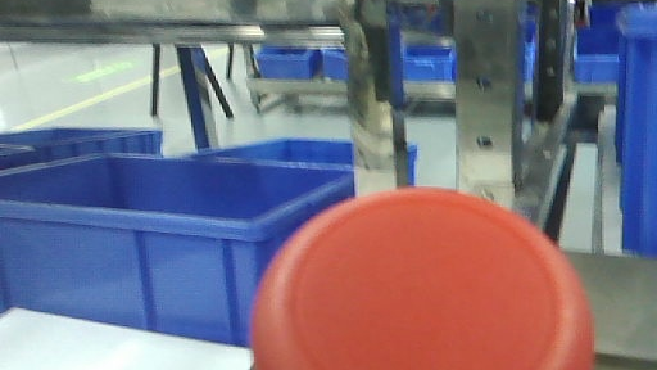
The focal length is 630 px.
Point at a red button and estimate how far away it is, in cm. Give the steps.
Position in the image: (424, 334)
Endpoints: (253, 339), (592, 339)
Size in the image = 592 - 253 = 339 px
Actual size ≈ 4.0 cm
Depth = focal length × actual size / size in the image = 630 × 4.0 / 339 = 7.4 cm
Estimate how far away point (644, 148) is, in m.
0.408
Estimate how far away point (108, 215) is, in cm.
64.8
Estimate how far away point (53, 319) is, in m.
0.699
